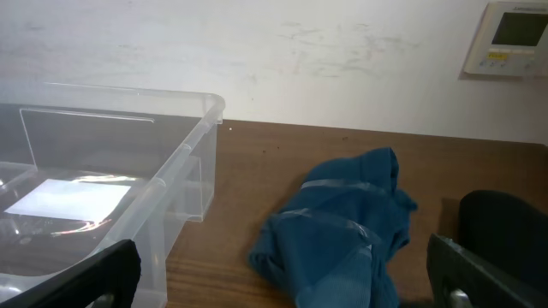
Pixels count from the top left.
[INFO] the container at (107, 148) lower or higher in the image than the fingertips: higher
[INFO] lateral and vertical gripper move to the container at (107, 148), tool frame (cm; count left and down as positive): +24, +9
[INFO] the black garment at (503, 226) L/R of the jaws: right
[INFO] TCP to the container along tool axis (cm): 29
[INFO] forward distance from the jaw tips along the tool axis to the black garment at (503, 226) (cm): 17
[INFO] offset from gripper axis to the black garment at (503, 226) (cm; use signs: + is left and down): -26, +13
